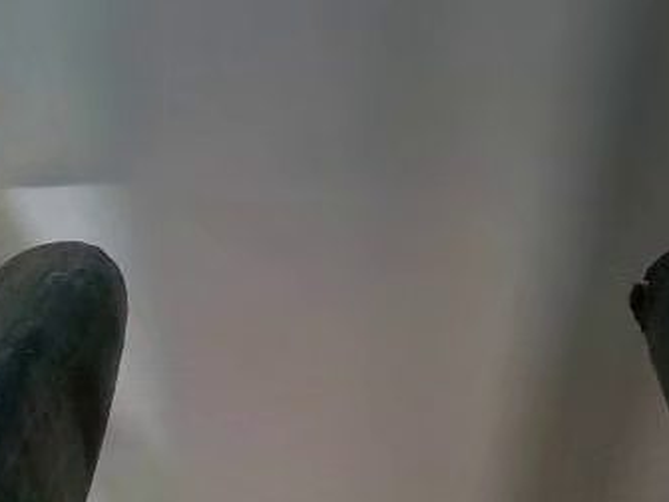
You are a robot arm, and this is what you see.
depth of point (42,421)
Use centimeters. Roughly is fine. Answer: 7 centimeters
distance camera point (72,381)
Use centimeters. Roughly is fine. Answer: 8 centimeters
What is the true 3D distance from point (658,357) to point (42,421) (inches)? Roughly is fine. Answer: 3 inches
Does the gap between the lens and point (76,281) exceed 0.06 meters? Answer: Yes
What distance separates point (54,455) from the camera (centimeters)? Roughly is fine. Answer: 8 centimeters
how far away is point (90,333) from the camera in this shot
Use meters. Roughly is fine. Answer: 0.08 meters
